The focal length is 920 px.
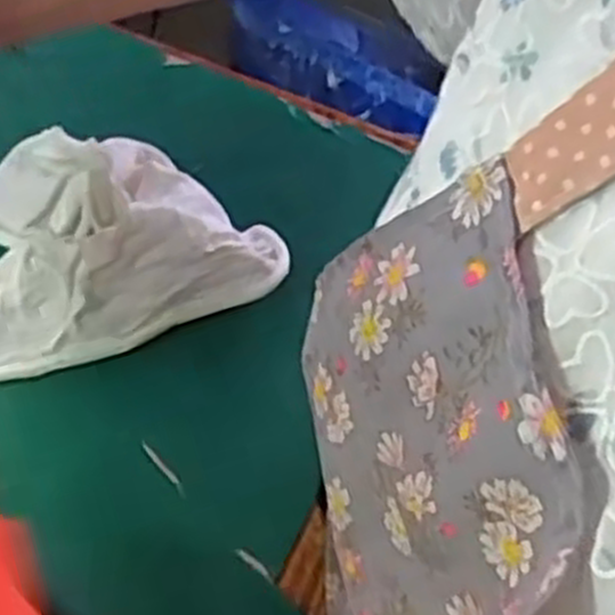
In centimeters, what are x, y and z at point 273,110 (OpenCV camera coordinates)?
(-2.4, -12.3, 58.6)

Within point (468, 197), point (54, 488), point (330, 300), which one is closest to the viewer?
point (468, 197)

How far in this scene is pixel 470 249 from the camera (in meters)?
0.269

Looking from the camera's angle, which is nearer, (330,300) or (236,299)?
(330,300)

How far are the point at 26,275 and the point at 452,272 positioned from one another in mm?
308

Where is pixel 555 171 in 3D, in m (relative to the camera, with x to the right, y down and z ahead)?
(0.060, -0.034, 0.247)

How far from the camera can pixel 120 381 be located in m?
0.507

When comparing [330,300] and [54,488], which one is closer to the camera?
[330,300]

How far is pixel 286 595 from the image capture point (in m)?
0.490

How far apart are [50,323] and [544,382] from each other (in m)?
0.339

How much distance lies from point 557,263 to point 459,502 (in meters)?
0.071

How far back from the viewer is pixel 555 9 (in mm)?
256

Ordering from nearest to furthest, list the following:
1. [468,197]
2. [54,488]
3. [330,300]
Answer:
[468,197] < [330,300] < [54,488]

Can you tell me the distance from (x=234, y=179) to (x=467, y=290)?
12.44 inches

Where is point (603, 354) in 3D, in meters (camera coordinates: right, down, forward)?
(0.068, 0.012, 0.232)

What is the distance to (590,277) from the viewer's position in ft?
0.771

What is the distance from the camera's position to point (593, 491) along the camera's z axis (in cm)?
22.6

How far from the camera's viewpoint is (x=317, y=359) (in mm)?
340

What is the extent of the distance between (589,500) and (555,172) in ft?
0.268

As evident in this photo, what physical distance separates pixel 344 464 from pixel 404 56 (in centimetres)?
43.9

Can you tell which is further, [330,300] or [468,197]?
[330,300]

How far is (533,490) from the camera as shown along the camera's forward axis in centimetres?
23.8

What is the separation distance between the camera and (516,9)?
26.5cm
